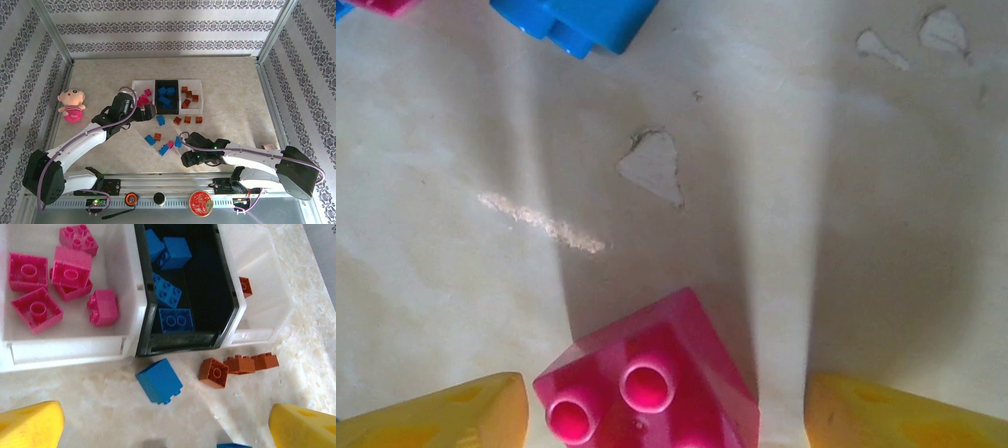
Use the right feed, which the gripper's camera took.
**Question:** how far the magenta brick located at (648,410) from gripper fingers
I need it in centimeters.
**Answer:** 2.1 centimeters.

